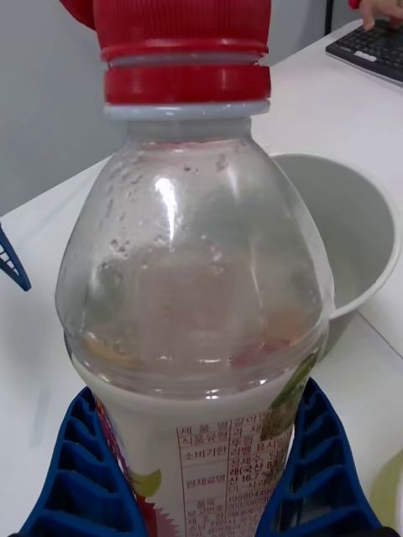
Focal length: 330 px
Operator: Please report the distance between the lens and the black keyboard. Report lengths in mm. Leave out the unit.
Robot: 784
